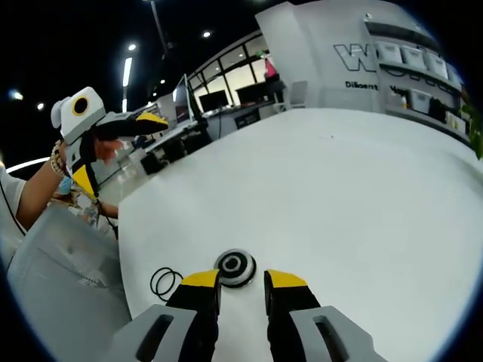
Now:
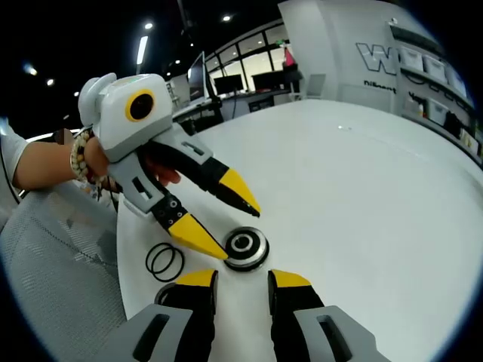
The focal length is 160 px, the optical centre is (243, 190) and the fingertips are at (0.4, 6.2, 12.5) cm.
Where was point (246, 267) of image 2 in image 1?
[237, 284]
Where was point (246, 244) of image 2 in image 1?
[235, 265]
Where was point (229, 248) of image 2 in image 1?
[221, 269]
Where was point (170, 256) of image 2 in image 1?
[172, 279]
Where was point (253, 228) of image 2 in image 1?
[241, 250]
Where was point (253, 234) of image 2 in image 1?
[241, 255]
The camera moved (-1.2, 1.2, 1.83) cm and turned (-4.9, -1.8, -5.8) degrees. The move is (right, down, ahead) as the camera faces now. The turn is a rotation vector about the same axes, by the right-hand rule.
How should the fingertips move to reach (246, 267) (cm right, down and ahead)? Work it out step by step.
In image 1: (237, 284)
Lens distortion: too large to triangulate
Estimated depth ≈ 12.2 cm
Right of the camera ≈ 0.3 cm
Down from the camera ≈ 6.4 cm
From the fingertips = (right, down, depth) - fingertips = (0.3, 6.4, 12.2) - (0.4, 6.2, 12.5) = (-0.1, 0.2, -0.3) cm
Is that point where the fingertips would close? yes
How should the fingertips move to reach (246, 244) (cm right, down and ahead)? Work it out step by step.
In image 1: (235, 265)
Lens distortion: too large to triangulate
Estimated depth ≈ 13.1 cm
Right of the camera ≈ 0.2 cm
Down from the camera ≈ 4.6 cm
From the fingertips = (right, down, depth) - fingertips = (0.2, 4.6, 13.1) - (0.4, 6.2, 12.5) = (-0.2, -1.6, 0.6) cm
Is that point where the fingertips would close? maybe
